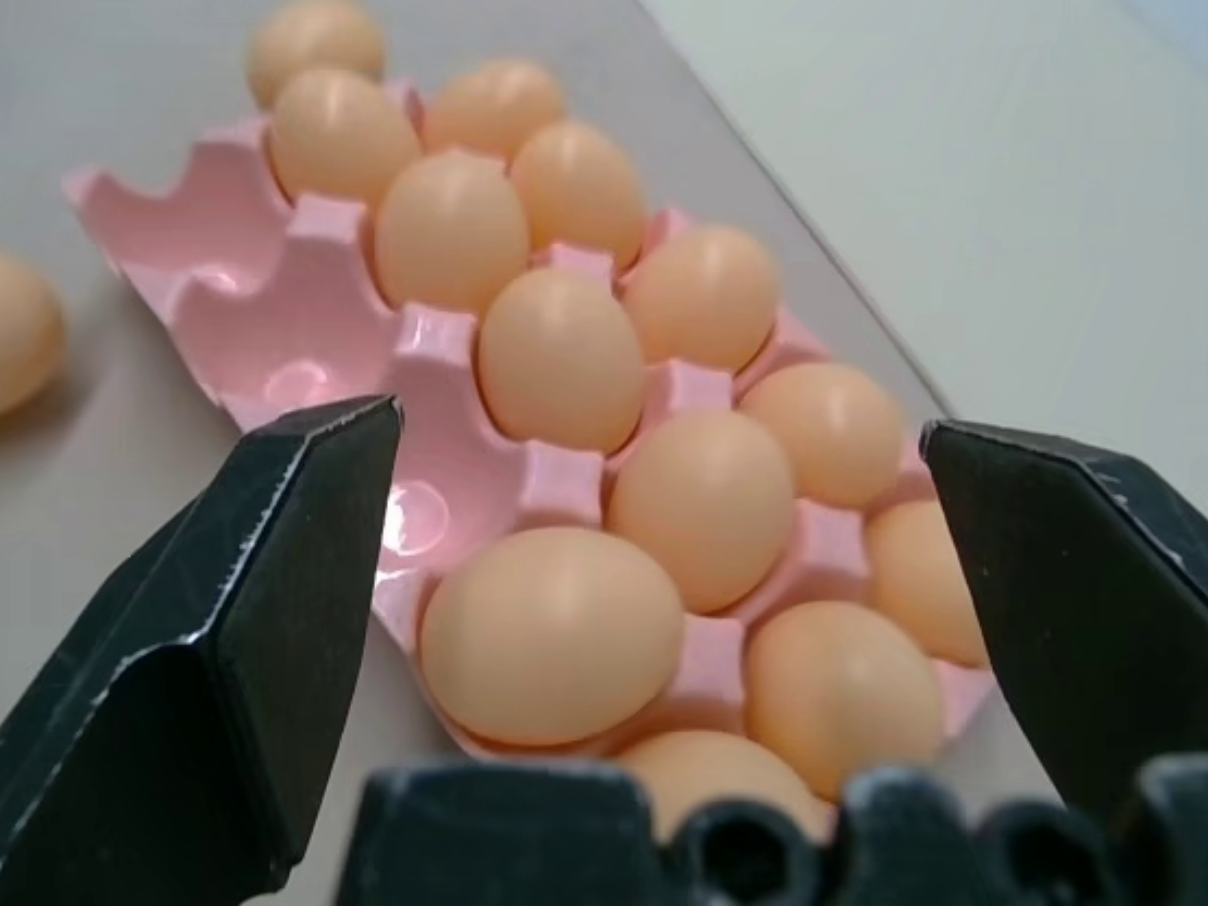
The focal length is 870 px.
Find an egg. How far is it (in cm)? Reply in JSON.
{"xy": [553, 632], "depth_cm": 15.0}
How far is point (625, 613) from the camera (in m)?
0.157
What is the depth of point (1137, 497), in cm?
7.0
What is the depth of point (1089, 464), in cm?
7.4
